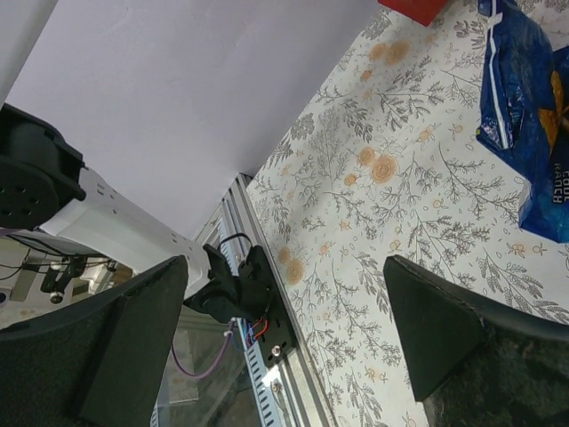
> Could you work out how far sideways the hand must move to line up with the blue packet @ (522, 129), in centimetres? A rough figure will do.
15 centimetres right
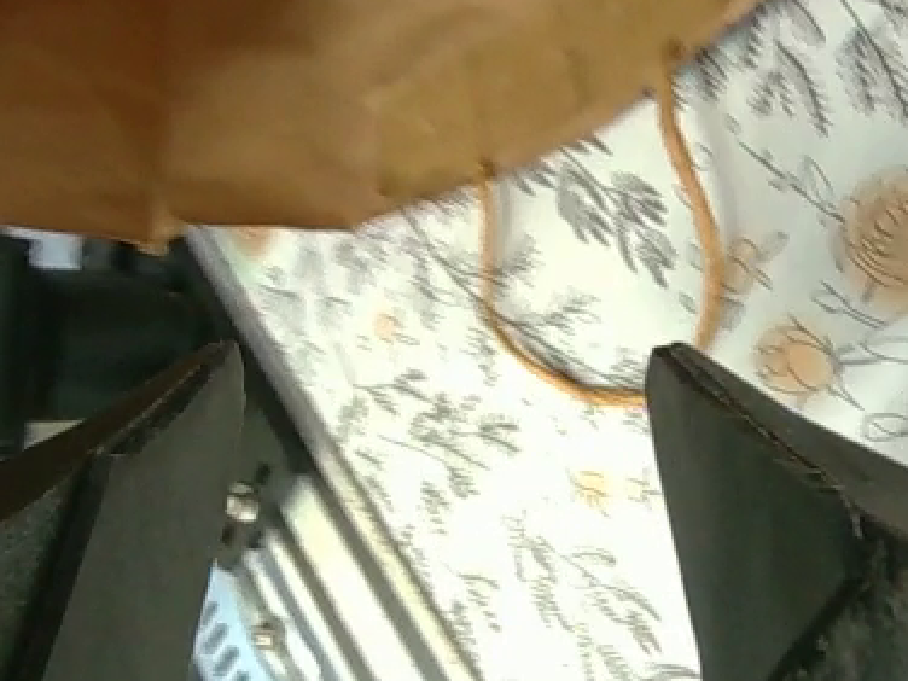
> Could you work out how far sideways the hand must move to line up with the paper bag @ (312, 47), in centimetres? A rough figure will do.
5 centimetres left
